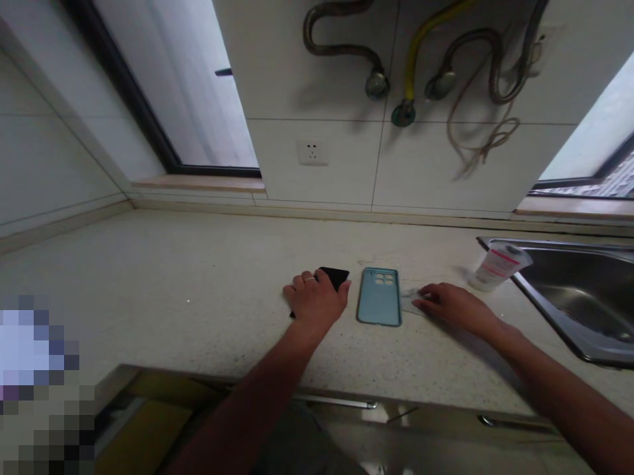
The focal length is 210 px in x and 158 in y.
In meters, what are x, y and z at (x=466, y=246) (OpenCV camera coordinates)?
(0.434, 0.033, 0.541)

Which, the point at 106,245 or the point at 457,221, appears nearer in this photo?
the point at 457,221

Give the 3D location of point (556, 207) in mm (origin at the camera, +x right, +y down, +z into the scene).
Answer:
(777, -132, 563)

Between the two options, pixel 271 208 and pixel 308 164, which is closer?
pixel 308 164

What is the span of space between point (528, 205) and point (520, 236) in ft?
0.443

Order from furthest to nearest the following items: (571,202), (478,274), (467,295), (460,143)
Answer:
(571,202) → (460,143) → (478,274) → (467,295)

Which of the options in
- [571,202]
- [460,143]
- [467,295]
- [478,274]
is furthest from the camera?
[571,202]

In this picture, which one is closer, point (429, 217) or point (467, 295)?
point (467, 295)

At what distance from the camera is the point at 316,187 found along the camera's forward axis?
67.6 cm

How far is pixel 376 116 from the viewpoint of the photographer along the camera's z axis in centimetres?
49.5

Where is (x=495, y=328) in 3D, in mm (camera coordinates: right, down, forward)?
(241, 164, 246)

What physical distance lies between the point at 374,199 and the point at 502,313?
1.663ft

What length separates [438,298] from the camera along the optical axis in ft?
1.093

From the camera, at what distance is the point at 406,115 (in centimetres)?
42.9

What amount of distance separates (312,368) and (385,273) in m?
0.266

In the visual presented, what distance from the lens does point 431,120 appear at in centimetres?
46.9

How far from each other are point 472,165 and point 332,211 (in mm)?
450

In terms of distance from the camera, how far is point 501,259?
0.336 meters

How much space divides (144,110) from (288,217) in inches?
27.78

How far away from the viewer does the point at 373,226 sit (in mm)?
695

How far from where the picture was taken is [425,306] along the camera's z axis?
0.348 metres

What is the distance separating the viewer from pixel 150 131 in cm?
86.2

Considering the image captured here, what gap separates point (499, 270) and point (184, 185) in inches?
39.30
